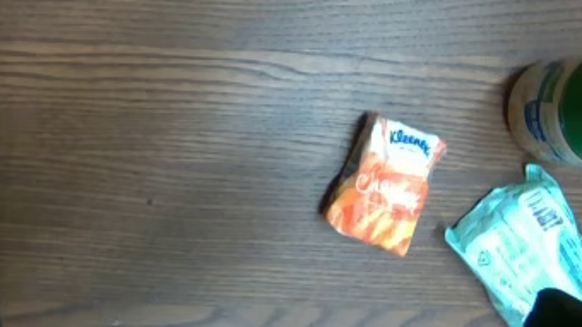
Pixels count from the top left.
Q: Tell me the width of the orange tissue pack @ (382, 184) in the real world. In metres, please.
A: 0.051 m
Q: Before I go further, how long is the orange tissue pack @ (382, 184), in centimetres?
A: 7.3 cm
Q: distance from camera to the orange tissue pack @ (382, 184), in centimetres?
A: 32.5 cm
